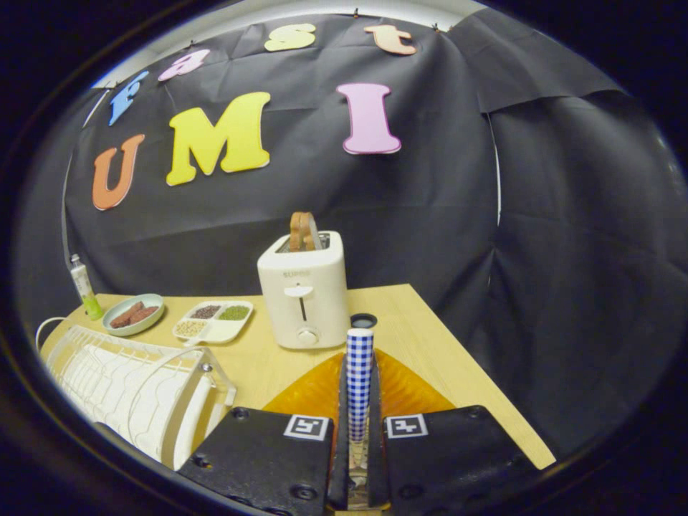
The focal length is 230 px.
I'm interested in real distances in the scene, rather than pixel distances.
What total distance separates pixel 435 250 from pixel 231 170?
2.129 feet

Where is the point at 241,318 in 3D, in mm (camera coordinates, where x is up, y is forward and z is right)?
(-143, 437, -216)

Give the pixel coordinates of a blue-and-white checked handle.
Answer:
[359, 373]

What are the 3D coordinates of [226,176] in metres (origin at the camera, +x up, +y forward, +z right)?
(0.259, 0.544, -0.331)

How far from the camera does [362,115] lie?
20.87 inches

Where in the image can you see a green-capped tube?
[85, 289]

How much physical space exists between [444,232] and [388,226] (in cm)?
17.9

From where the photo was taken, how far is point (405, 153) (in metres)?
0.57

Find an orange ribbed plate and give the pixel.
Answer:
(407, 393)

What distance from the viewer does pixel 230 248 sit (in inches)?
23.49

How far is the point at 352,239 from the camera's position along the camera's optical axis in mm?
628

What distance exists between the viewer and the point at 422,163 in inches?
22.98

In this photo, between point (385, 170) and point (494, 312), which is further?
point (494, 312)

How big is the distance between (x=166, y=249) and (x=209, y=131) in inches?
16.94

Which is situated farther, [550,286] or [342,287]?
[550,286]

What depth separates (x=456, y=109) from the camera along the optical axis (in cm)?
52.8

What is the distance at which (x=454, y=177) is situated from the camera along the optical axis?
597 mm

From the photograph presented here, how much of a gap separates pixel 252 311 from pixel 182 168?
53.0cm

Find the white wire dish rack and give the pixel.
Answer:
(125, 388)

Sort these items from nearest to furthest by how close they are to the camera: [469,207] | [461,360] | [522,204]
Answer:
[461,360], [522,204], [469,207]

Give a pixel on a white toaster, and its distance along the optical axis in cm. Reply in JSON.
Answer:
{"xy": [303, 294], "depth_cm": 30.1}

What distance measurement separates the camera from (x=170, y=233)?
0.56 m
